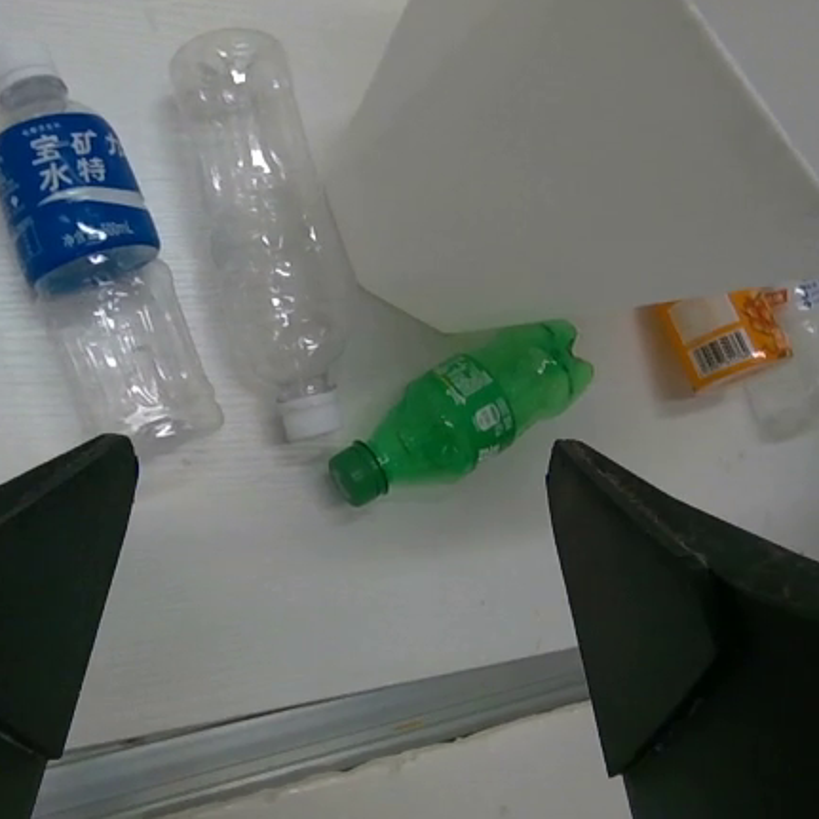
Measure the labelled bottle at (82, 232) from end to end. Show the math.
True span: about 20.9 cm
Opposite edges: (7, 44), (169, 448)
Apparent span = sqrt((169 - 7)^2 + (448 - 44)^2) = 435 px
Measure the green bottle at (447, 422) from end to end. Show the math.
True span: about 16.0 cm
Opposite edges: (340, 492), (573, 341)
Apparent span = sqrt((573 - 340)^2 + (492 - 341)^2) = 278 px
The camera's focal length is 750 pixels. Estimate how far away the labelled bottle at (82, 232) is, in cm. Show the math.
Distance from the camera = focal length * true span / apparent span = 750 * 20.9 / 435 = 36.0 cm
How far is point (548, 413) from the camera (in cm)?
42.3
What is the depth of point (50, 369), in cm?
37.4
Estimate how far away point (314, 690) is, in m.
0.40
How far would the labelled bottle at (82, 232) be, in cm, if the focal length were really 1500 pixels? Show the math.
Distance from the camera = focal length * true span / apparent span = 1500 * 20.9 / 435 = 72.1 cm
